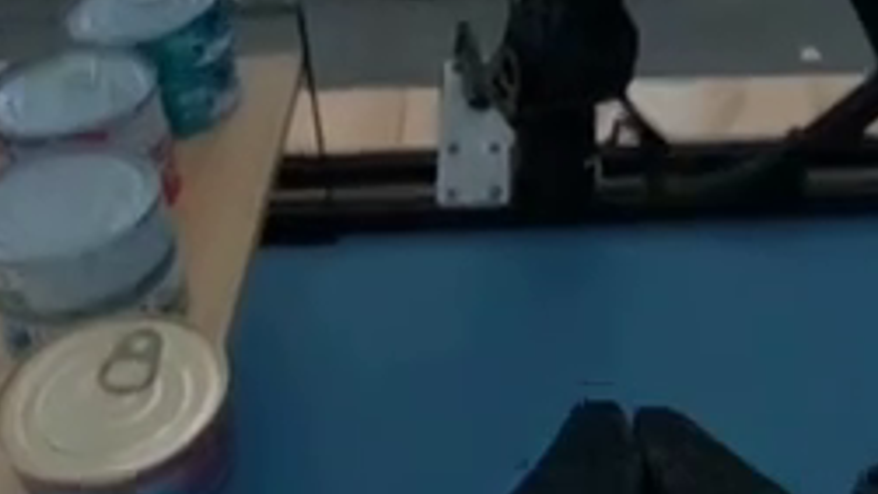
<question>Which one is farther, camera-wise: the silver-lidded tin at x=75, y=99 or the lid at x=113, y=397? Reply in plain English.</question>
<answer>Probably the silver-lidded tin.</answer>
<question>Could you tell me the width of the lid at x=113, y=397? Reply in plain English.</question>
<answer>I'd put it at 82 millimeters.</answer>
